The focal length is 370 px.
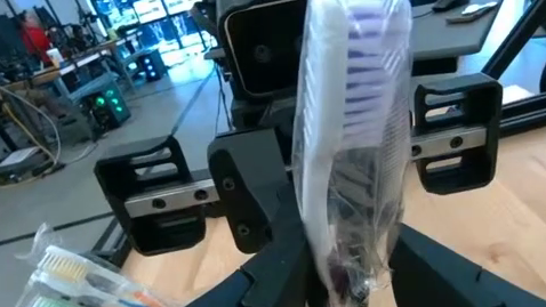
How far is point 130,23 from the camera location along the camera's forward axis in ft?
16.64

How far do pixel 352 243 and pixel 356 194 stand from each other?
0.01 meters

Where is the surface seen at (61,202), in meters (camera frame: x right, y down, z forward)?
(-1.699, 0.402, 3.143)

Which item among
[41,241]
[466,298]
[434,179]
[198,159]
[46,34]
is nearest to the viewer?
[466,298]

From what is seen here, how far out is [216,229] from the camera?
0.55m

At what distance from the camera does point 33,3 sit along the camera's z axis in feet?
14.97

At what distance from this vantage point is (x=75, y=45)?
15.401ft

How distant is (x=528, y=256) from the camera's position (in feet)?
1.09

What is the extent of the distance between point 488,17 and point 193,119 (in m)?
3.39

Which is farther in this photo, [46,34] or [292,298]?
[46,34]

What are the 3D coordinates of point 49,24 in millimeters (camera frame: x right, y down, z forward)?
(-2553, -1479, 4585)

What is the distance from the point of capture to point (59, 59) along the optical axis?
172.85 inches

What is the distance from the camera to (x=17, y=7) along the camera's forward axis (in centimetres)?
445.7

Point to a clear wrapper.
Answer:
(350, 132)

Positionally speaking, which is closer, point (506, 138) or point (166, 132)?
point (506, 138)

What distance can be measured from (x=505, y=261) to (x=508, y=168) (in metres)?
0.17

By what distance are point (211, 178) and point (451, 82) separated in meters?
0.11

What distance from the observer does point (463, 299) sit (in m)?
0.06
